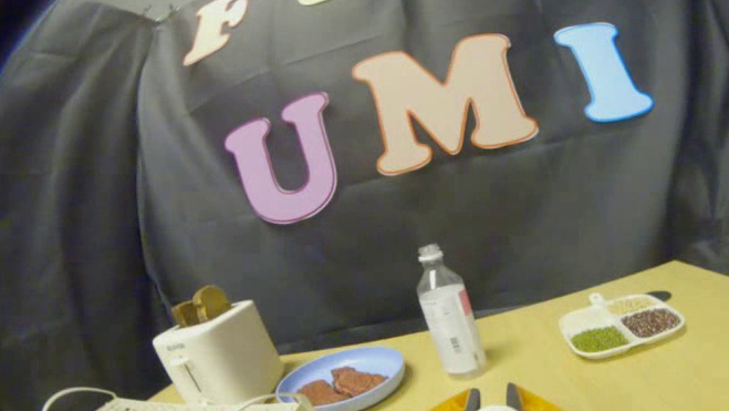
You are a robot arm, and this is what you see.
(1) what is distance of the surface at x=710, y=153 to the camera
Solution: I'd say 20.7 inches.
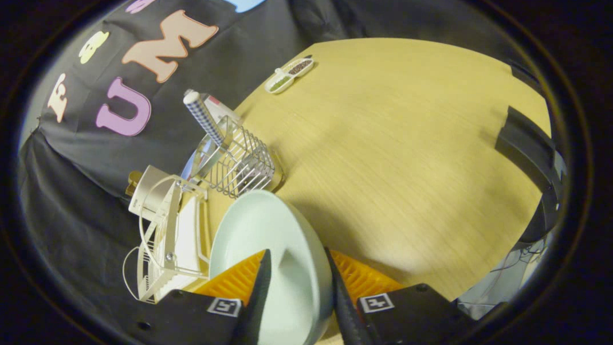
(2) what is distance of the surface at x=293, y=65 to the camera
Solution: I'd say 19.0 inches.
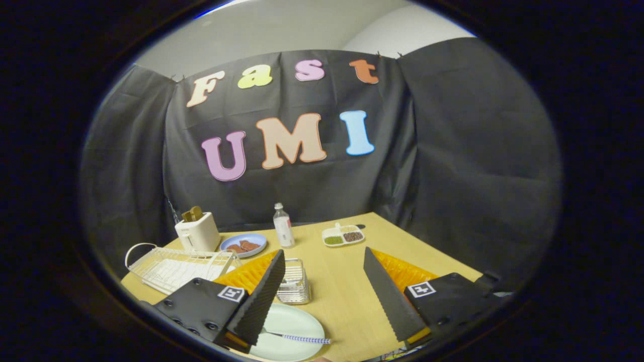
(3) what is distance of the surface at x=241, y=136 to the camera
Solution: I'd say 32.4 inches.
